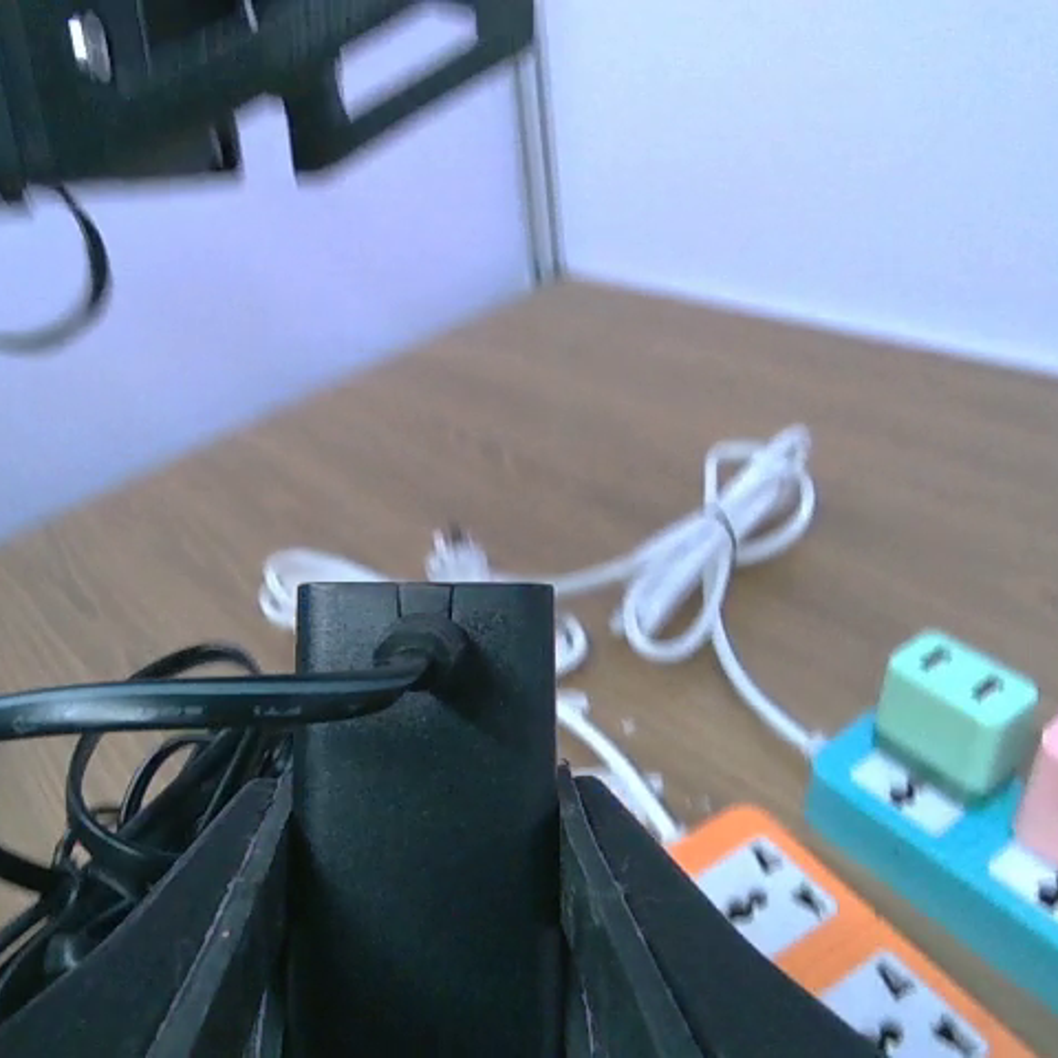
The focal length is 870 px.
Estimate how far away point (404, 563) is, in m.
0.520
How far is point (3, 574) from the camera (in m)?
0.590
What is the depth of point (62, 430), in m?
0.687
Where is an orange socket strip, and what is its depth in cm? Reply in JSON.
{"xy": [821, 959], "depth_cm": 25.8}
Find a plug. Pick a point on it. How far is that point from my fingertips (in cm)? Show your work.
Where the fingertips would meet: pixel (424, 829), depth ~ 9.6 cm
Plug: pixel (953, 710), depth ~ 27.6 cm
Forward = object depth - fingertip depth = 27.6 - 9.6 = 18.0 cm
Right of the fingertips ~ 17.2 cm
Down from the fingertips ~ 2.5 cm
Total distance = sqrt(forward**2 + right**2 + down**2) = sqrt(18.0**2 + 17.2**2 + 2.5**2) = 25.0 cm
